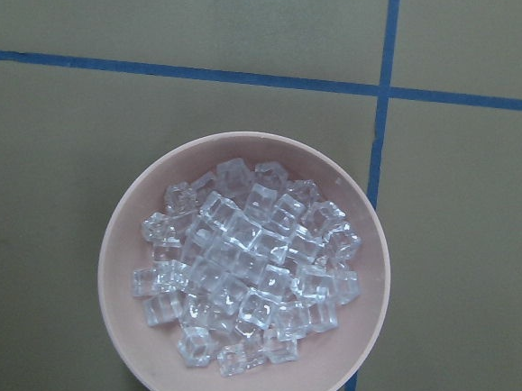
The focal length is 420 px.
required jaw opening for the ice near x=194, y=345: 3 cm
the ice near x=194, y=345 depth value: 34 cm
